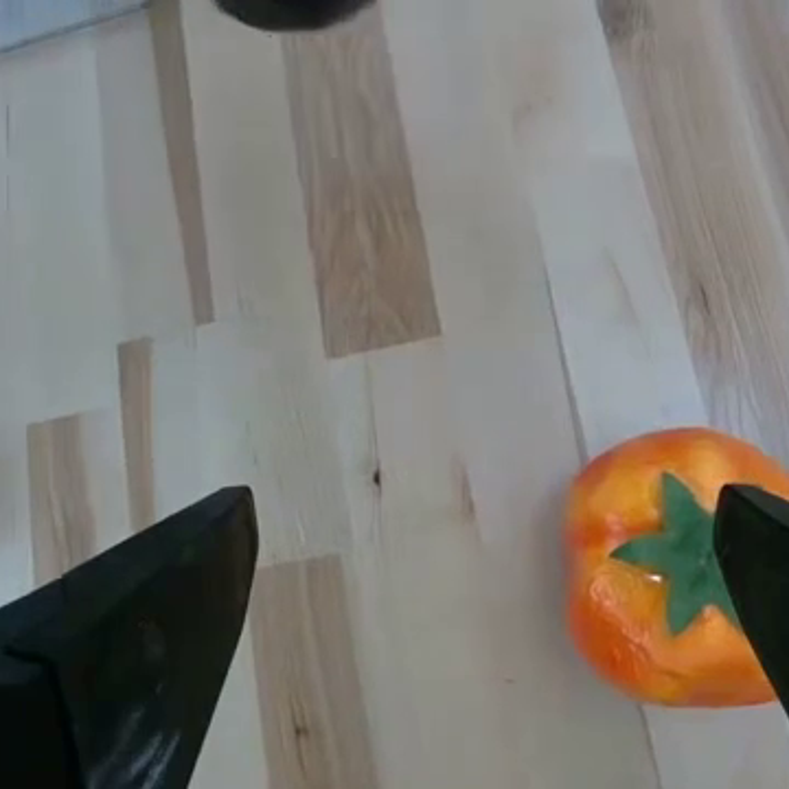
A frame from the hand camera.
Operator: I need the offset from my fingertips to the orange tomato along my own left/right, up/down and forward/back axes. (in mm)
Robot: 58 millimetres right / 74 millimetres down / 51 millimetres forward
